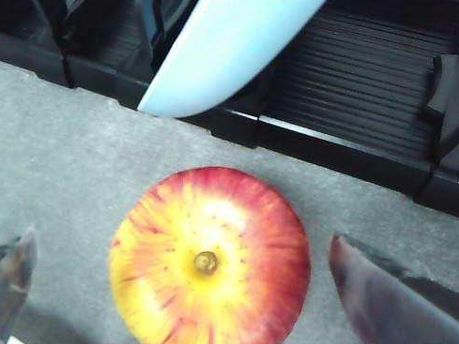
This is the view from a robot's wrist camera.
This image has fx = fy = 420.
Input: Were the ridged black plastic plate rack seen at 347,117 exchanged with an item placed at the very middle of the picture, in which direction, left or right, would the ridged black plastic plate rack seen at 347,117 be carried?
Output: left
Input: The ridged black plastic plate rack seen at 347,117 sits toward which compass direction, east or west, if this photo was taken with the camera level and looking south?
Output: west
